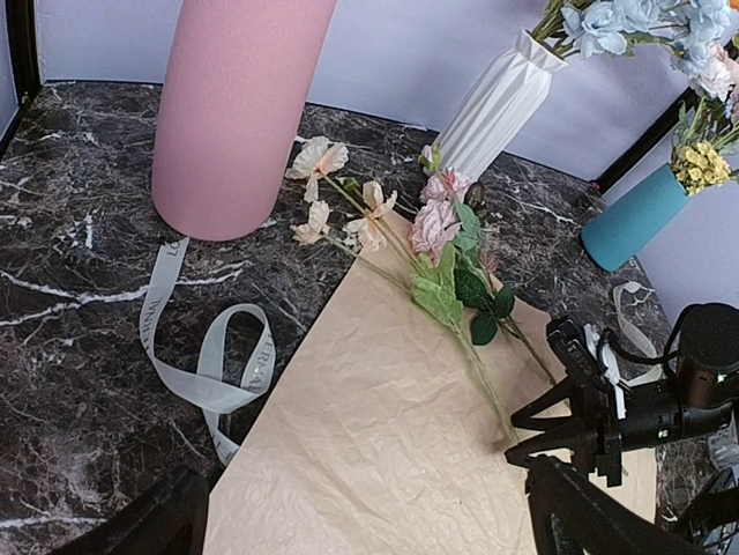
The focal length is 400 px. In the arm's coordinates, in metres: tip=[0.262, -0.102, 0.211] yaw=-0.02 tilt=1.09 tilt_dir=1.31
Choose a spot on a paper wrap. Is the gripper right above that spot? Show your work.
Paper wrap: pixel (367, 456)
Going straight down, the gripper lands at: (253, 506)
Error right in the image ≈ 0.089 m
Error up in the image ≈ 0.046 m
Image right, in the arm's axes = (cos(yaw), sin(yaw)) = (cos(-0.02), sin(-0.02)) = (1.000, -0.020)
Image up, in the arm's axes = (-sin(yaw), cos(yaw)) = (0.020, 1.000)
Move = error right × image right + error up × image up = 0.089 × (1.000, -0.020) + 0.046 × (0.020, 1.000) = (0.090, 0.044) m
Goal = tip + move = (0.262, -0.102) + (0.090, 0.044) = (0.352, -0.058) m
Length of the move = √(0.090² + 0.044²) = 0.100 m
Lined up (within 0.02 m)? 0.100 ≥ 0.02, so no
